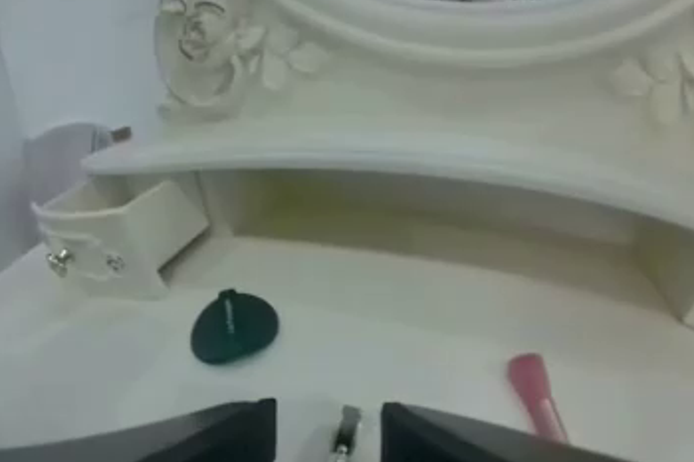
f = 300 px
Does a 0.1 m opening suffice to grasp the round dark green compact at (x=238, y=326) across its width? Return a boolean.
True
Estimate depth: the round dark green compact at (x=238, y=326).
17 cm.
